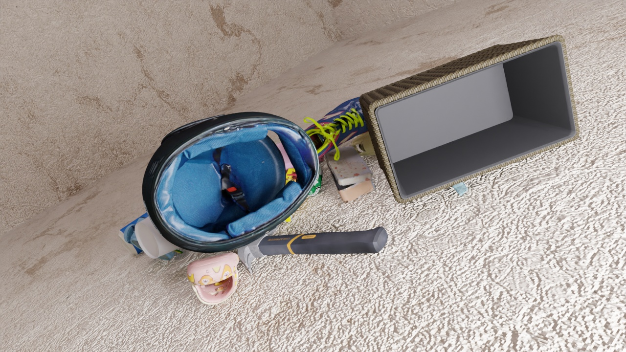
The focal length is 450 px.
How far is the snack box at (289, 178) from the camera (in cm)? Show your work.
Opposite edges: (291, 167), (289, 222)
True size across the line of sight ≈ 12.2 cm
Size in the image = √((291 − 289)² + (222 − 167)²) = 55 px
Depth = focal length × true size / size in the image = 450 × 12.2 / 55 = 99.8 cm
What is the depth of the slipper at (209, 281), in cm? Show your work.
Opposite edges: (213, 255), (213, 304)
True size across the line of sight ≈ 8.4 cm
Size in the image = 304 − 255 = 49 px
Depth = focal length × true size / size in the image = 450 × 8.4 / 49 = 77.1 cm
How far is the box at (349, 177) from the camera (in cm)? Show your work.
Opposite edges: (340, 148), (360, 195)
True size across the line of sight ≈ 11.5 cm
Size in the image = √((360 − 340)² + (195 − 148)²) = 51 px
Depth = focal length × true size / size in the image = 450 × 11.5 / 51 = 101.5 cm
